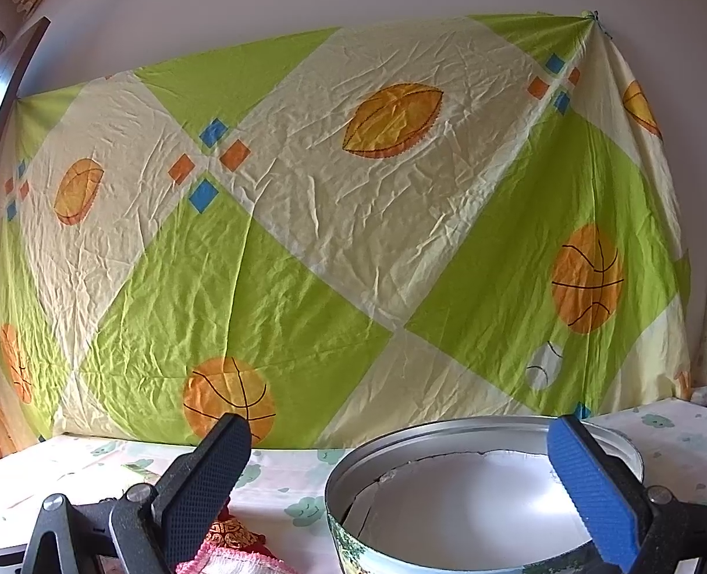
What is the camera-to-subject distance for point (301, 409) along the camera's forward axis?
47.6 cm

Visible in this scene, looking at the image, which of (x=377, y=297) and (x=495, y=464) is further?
(x=377, y=297)

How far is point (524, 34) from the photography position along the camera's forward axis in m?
0.465

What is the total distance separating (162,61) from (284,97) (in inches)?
11.62

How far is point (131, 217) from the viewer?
0.483m

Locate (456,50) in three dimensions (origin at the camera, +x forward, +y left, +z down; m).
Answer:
(0.469, -0.151, -0.386)

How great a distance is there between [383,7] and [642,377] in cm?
77.2

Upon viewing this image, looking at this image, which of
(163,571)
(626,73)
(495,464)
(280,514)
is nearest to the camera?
(163,571)

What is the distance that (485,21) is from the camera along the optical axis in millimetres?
470

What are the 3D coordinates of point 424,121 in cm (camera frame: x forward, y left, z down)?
(46.4, -9.4, -23.7)

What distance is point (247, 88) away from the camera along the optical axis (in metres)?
0.482

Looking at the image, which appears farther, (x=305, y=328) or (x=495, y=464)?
(x=305, y=328)

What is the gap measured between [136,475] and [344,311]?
384 millimetres

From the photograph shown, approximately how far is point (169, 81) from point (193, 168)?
20.7 cm

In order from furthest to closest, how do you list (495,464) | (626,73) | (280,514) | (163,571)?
(626,73) → (495,464) → (280,514) → (163,571)

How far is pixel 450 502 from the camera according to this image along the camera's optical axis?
294mm

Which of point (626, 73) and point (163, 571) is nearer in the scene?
point (163, 571)

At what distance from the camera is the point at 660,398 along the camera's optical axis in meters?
0.414

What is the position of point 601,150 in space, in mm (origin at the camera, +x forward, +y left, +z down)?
(451, -395, -236)

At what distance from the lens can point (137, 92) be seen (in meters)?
0.499

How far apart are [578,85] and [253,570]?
2.527 feet

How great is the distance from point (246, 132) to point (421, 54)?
0.293m

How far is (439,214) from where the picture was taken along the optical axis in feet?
1.509
